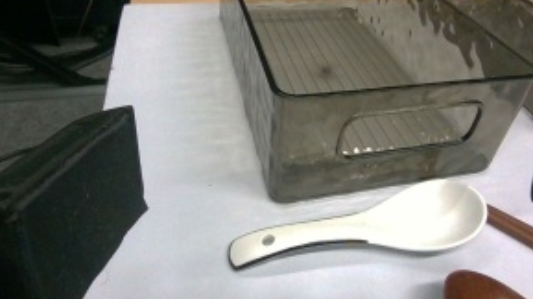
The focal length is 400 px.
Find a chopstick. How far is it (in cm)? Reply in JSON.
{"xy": [524, 233], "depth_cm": 22.2}
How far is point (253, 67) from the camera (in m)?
0.23
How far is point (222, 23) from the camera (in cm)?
38.8
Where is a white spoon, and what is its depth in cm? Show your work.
Pixel: (430, 218)
Endpoints: (255, 231), (486, 211)
Size in the image = √((486 - 255)² + (231 - 211)²) = 232 px
True size ≈ 12.2 cm
Distance = focal length · true size / size in the image = 400 · 12.2 / 232 = 21.0 cm
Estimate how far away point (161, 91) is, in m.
0.31
